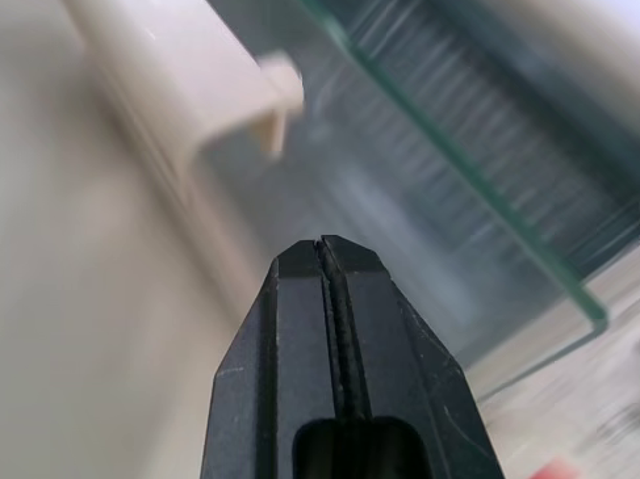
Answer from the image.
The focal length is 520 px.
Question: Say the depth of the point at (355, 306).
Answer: Depth: 7.1 centimeters.

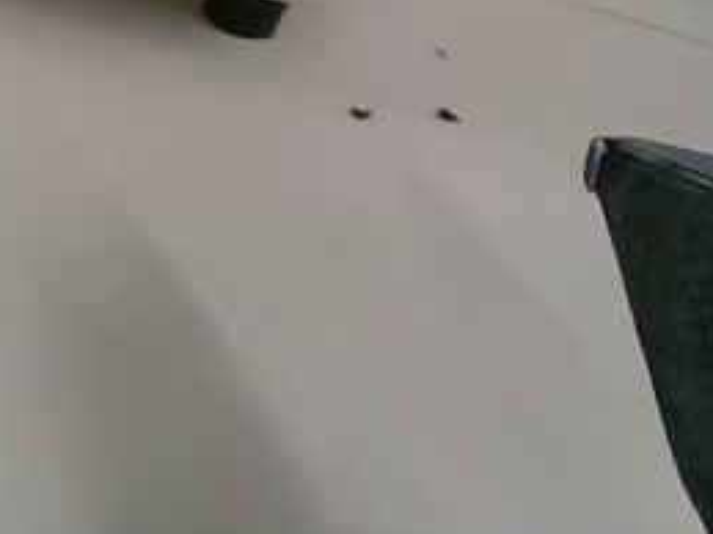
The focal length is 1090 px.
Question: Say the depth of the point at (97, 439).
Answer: Depth: 14.6 centimeters.

